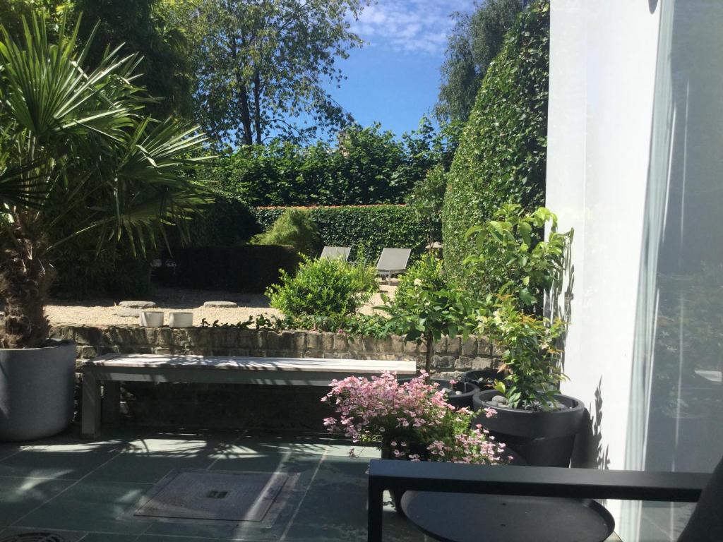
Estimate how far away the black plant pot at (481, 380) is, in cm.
403.1
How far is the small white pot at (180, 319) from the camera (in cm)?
480.5
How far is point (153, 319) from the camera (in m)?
4.758
